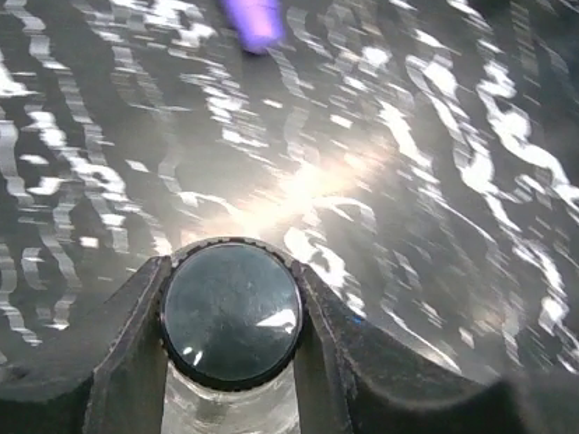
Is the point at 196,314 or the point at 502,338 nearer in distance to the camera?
the point at 196,314

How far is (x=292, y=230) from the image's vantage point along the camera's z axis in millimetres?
368

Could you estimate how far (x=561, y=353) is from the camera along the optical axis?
14.81 inches

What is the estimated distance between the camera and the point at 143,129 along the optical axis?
1.205 ft

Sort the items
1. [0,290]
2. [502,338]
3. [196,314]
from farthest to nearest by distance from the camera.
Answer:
[502,338], [0,290], [196,314]

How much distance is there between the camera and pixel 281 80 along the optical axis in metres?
0.385

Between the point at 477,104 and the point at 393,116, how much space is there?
2.44 inches

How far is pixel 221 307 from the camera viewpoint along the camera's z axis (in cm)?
10.9

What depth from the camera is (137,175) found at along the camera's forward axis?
362mm

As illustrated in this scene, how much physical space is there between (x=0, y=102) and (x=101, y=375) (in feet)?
1.156

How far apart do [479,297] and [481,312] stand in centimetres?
1.0

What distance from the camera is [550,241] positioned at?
389 millimetres

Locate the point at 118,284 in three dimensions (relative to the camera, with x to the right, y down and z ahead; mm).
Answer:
(-111, 44, 348)

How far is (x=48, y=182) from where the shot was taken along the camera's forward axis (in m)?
0.353

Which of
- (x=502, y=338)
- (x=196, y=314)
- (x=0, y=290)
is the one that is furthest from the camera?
(x=502, y=338)

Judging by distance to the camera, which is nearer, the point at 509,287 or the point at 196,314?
the point at 196,314

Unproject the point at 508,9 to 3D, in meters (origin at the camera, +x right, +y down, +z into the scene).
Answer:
(0.161, -0.154, 0.416)

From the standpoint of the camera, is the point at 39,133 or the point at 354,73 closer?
the point at 39,133

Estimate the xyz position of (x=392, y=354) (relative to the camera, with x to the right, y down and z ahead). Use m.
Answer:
(0.015, 0.021, 0.085)

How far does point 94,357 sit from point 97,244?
0.290 meters

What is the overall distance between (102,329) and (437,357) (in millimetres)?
311

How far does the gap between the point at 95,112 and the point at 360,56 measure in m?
0.191

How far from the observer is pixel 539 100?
0.406m
